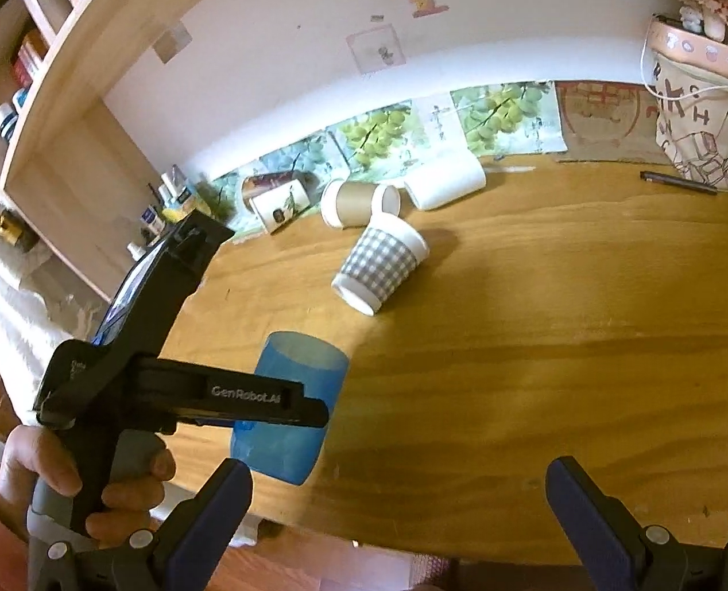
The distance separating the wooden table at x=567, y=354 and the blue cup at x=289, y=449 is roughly 22.0 cm.
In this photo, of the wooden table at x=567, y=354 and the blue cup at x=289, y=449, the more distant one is the wooden table.
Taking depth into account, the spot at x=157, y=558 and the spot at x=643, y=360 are 31.1 cm apart.
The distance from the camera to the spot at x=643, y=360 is 21.1 cm.
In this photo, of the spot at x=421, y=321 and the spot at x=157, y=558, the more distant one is the spot at x=421, y=321.
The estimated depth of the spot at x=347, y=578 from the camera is 76.6 cm.
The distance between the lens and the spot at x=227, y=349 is 43.7 cm.
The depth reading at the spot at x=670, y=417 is 17.3 cm.
